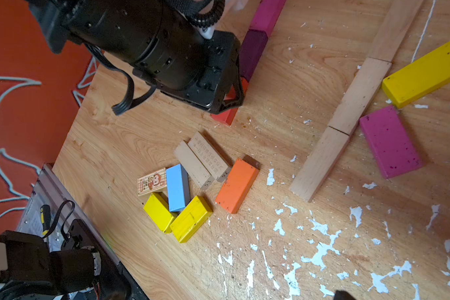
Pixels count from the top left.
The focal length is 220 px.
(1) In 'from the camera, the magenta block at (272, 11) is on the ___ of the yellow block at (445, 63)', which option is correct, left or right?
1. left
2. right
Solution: 1. left
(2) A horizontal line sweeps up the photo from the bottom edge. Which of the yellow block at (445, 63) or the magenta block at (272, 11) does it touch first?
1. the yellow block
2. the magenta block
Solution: 1. the yellow block
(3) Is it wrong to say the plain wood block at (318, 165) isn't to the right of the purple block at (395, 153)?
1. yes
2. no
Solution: 2. no
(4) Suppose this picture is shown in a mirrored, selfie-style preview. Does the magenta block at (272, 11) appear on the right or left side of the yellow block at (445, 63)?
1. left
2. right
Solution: 2. right
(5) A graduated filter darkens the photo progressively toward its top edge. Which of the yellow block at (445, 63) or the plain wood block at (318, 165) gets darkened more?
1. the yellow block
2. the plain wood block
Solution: 1. the yellow block
